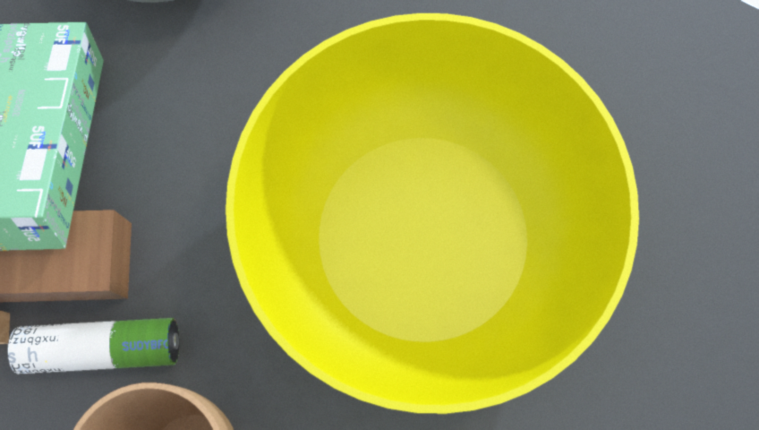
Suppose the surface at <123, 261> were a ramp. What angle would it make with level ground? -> about 90 degrees
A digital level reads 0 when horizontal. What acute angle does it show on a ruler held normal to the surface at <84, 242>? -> about 90 degrees
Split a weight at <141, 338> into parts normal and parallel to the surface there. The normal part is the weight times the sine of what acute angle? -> about 84 degrees
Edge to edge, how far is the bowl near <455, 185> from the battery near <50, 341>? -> about 2 inches
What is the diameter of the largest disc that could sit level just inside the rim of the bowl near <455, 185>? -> about 6 inches
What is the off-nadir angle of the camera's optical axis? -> about 14 degrees
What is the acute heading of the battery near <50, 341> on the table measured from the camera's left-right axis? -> about 3 degrees
